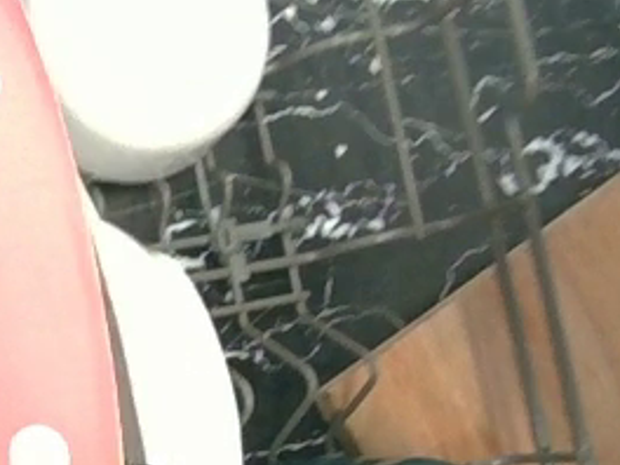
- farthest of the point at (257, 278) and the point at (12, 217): point at (257, 278)
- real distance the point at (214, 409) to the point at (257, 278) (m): 0.187
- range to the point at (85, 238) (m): 0.104
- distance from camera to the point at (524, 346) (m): 0.497
